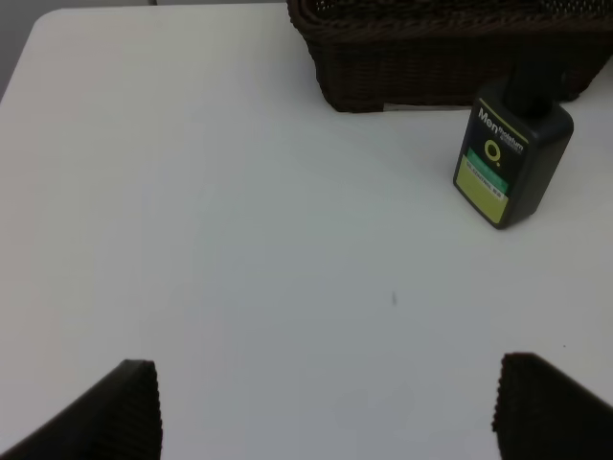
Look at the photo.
To fit around the dark green bottle, the fingers should spread 6.4 cm.
